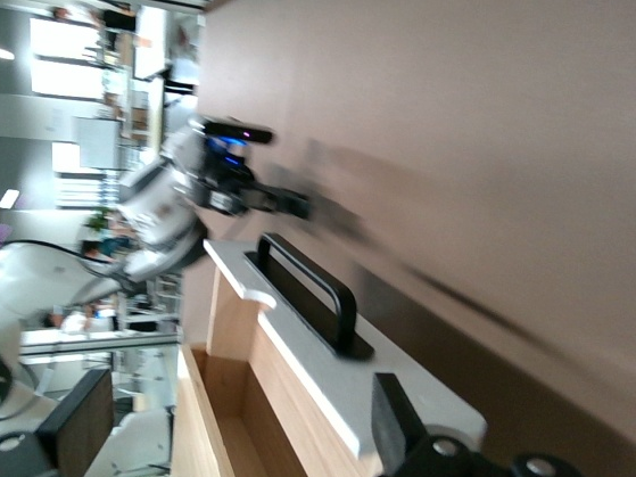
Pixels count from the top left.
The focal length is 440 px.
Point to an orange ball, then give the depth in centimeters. I can't see the orange ball here.
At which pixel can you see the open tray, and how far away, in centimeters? <239, 402>, 53.8 cm
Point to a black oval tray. This photo doesn't show any black oval tray.
